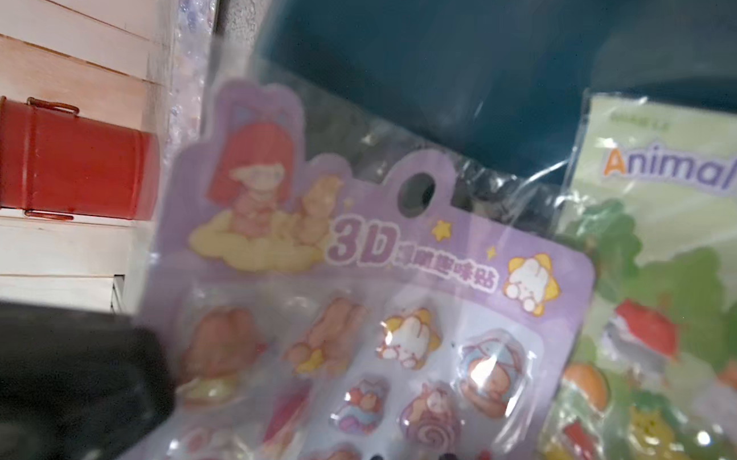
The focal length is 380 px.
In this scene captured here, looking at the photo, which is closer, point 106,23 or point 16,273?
point 106,23

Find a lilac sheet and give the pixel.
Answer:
(393, 338)

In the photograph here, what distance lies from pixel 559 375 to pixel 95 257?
0.68 meters

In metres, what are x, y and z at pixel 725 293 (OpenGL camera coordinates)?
(0.057, -0.009, -0.054)

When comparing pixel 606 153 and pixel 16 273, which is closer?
pixel 606 153

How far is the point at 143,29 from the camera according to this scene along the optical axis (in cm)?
53.4

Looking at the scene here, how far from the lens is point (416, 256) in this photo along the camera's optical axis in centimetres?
9.2

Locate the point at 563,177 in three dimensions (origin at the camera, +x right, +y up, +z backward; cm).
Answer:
(4.6, 1.1, -8.6)

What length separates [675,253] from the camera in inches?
2.36

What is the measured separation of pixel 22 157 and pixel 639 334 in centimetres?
48.0

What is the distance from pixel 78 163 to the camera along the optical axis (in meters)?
0.41

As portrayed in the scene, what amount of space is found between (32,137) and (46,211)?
0.07 meters

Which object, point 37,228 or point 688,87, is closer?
point 688,87

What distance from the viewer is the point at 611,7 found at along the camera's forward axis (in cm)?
5.9

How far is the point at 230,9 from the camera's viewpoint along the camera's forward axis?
283mm

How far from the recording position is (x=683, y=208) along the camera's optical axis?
5.9cm

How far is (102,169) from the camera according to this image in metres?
0.42

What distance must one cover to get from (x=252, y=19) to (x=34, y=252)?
0.51 meters
